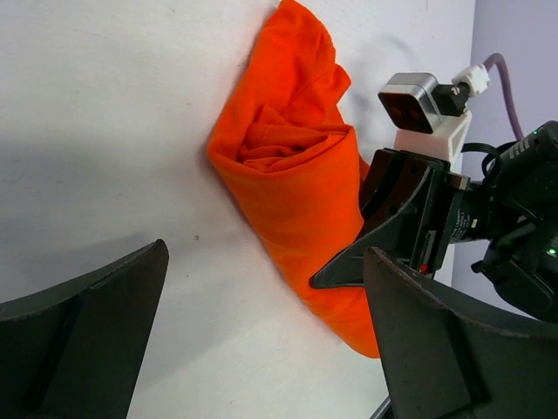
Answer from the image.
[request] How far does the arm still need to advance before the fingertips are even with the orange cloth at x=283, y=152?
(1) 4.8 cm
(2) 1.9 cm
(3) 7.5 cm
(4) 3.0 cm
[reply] 3
